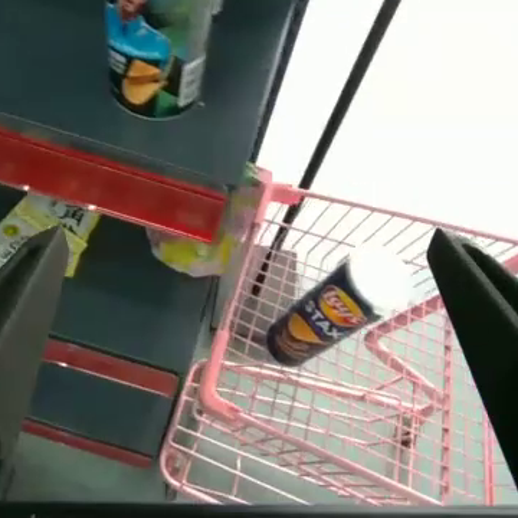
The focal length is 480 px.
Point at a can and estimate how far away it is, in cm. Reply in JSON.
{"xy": [158, 29], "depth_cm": 27.7}
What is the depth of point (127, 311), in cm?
71.6
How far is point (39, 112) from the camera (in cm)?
32.2
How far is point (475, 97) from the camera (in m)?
2.04
